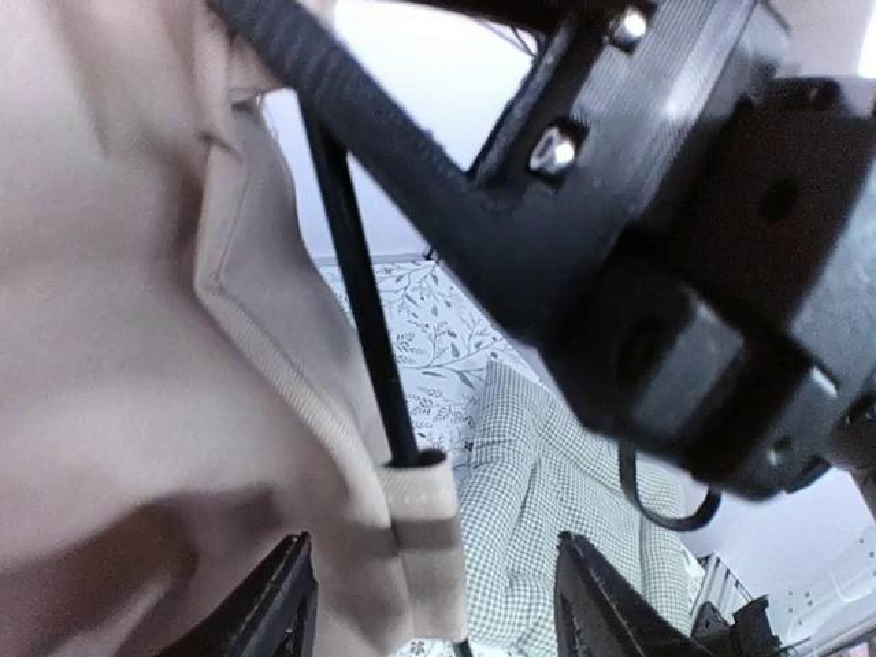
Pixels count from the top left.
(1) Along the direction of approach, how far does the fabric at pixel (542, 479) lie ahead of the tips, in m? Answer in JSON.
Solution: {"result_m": 0.313}
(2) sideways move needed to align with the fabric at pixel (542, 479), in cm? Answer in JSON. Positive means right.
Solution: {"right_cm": 12.2}
